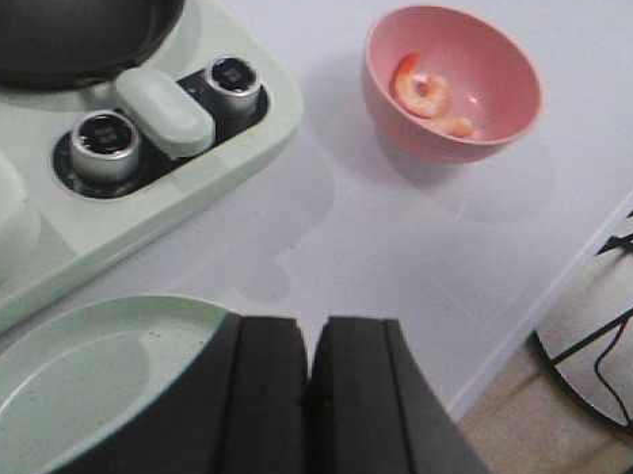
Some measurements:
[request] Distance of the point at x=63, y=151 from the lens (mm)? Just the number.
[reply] 343
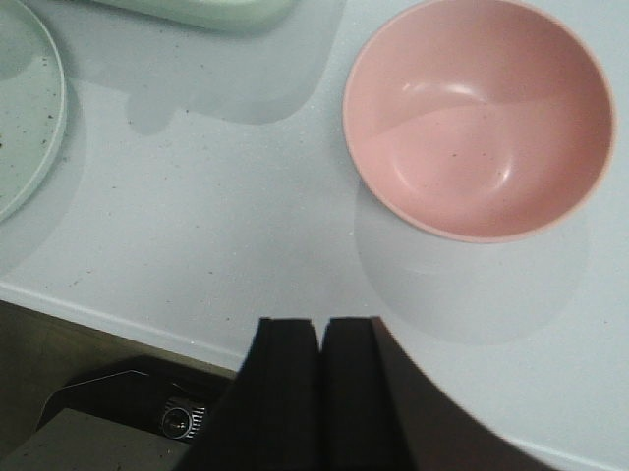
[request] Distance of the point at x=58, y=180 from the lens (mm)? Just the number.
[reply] 305
